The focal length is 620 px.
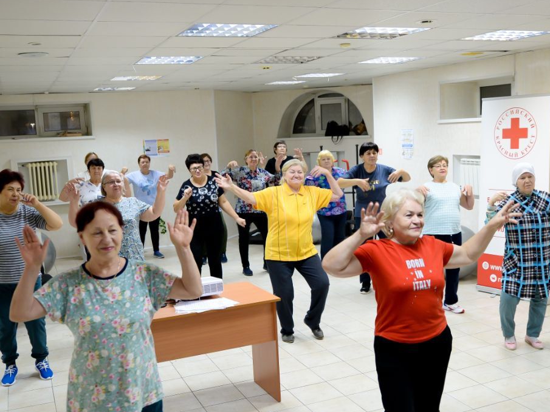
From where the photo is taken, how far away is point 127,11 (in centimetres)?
395

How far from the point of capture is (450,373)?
15.4ft

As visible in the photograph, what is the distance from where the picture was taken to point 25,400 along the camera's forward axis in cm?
467

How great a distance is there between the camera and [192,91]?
11.1 meters

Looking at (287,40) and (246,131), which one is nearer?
(287,40)

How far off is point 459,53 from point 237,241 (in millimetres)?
5659

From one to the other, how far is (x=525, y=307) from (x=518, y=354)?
156 cm

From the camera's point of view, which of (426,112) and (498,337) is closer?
(498,337)

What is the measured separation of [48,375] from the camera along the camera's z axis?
16.6 ft

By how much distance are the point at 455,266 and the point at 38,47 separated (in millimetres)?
3912

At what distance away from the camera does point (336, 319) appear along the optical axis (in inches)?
246

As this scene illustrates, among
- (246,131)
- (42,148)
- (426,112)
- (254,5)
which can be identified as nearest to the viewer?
(254,5)

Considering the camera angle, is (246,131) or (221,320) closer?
(221,320)

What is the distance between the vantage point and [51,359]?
5569mm

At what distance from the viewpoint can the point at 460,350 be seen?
5.16 m

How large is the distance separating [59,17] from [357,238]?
2.53 metres

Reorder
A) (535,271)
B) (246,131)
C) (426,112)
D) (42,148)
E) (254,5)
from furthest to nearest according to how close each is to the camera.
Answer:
(246,131), (42,148), (426,112), (535,271), (254,5)

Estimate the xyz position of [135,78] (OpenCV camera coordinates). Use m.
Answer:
(-1.88, -1.72, 8.51)

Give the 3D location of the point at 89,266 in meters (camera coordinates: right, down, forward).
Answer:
(-0.77, 0.25, 2.63)

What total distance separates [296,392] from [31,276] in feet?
8.39

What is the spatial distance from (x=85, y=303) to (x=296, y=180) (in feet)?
9.21

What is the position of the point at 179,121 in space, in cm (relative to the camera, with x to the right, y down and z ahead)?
(-169, -150, 1116)

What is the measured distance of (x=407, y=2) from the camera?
397 cm
